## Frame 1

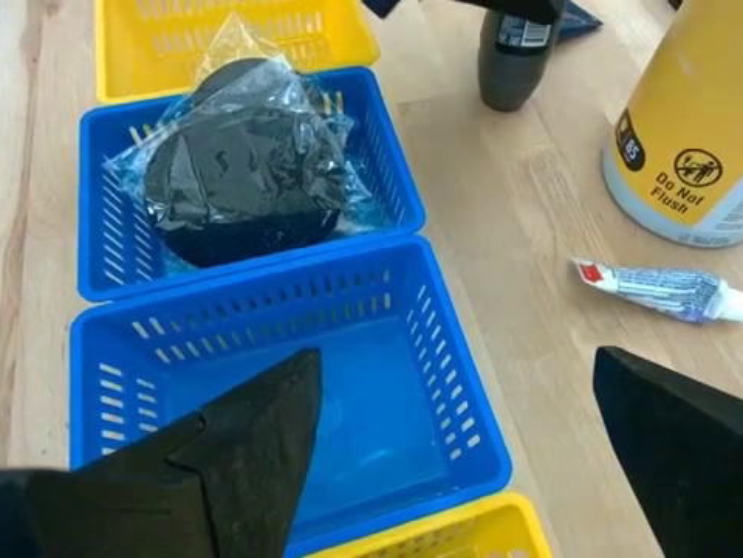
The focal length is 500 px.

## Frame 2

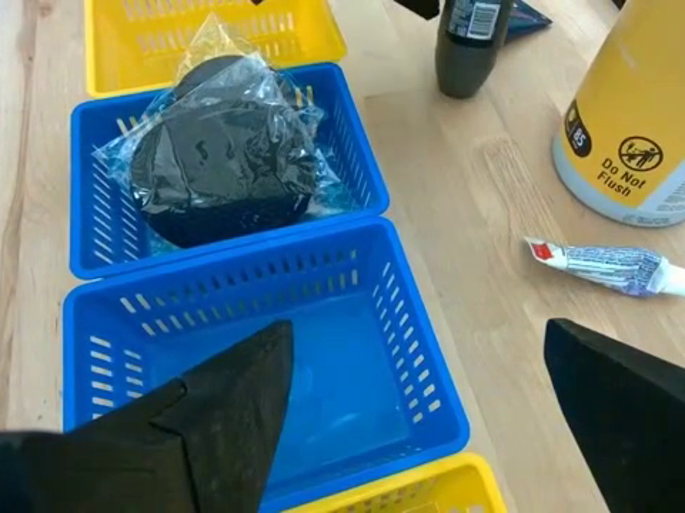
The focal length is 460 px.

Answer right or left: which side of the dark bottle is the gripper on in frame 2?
Left

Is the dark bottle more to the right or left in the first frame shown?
Right

